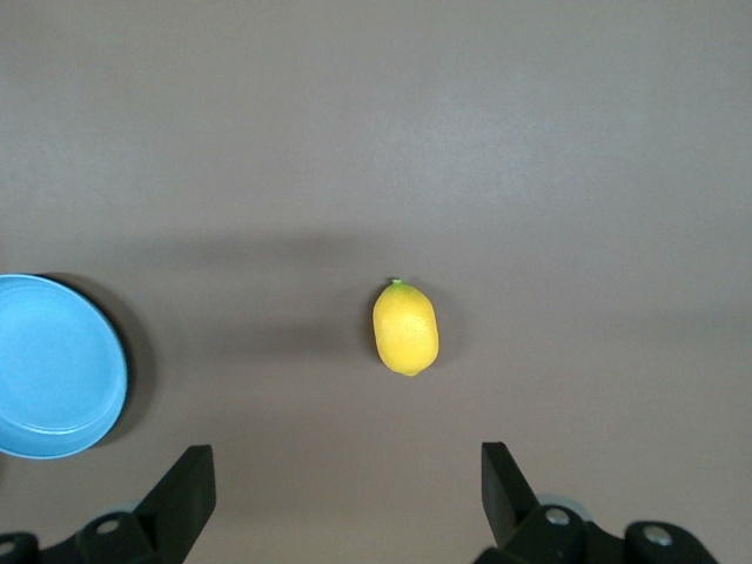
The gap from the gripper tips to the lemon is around 24.9 centimeters.
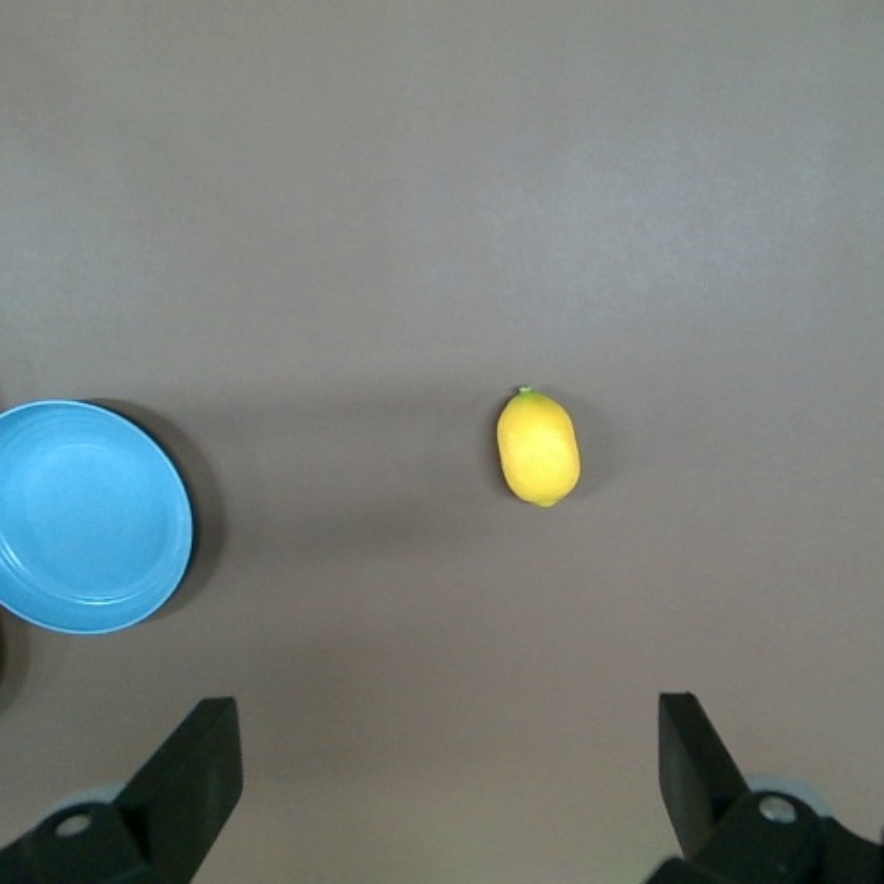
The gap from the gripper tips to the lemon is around 36.8 centimeters.
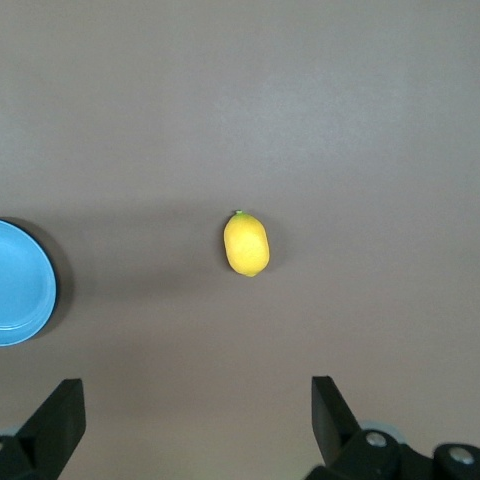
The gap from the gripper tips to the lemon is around 36.0 centimeters.
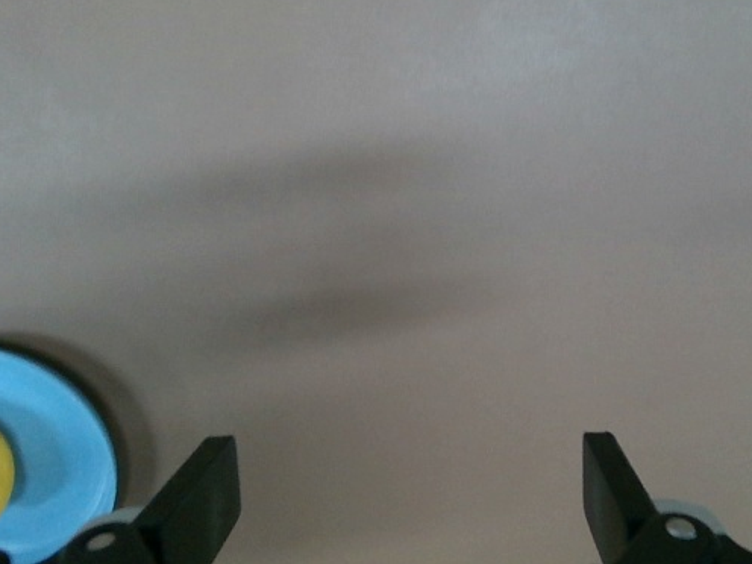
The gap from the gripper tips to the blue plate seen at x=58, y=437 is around 41.6 centimeters.
